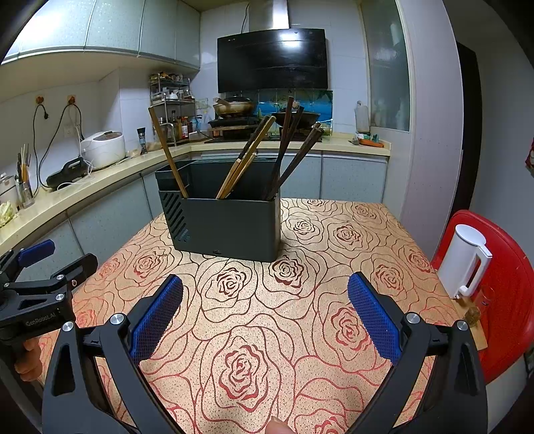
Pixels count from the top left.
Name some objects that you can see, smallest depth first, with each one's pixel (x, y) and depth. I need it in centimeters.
- wooden chopstick: [316, 132], 21.2 cm
- wooden chopstick: [286, 138], 25.0 cm
- wooden chopstick: [245, 162], 27.1 cm
- dark gray plastic holder: [242, 225], 32.1 cm
- white rice cooker: [102, 150], 80.8 cm
- black range hood: [284, 58], 116.2 cm
- black wok: [308, 119], 116.6 cm
- white plastic bottle: [361, 112], 125.0 cm
- metal spice rack: [186, 107], 146.8 cm

